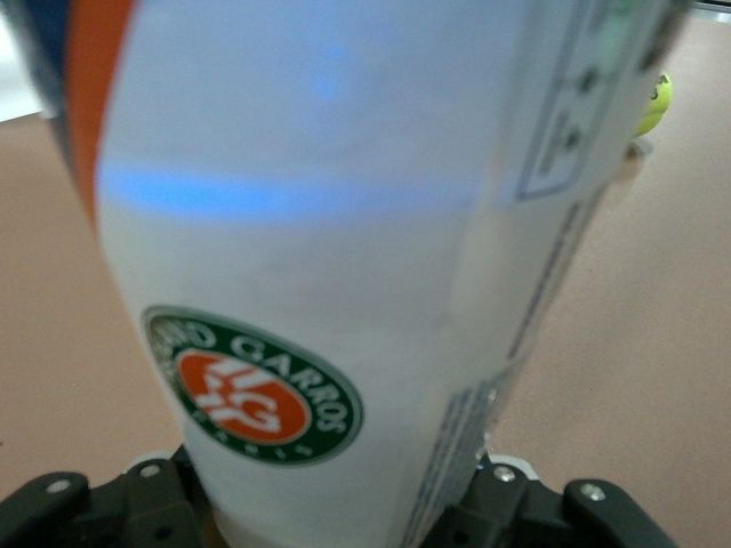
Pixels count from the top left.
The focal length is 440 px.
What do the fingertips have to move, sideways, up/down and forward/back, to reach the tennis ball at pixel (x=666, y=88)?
Right 25.5 cm; up 20.1 cm; forward 21.7 cm
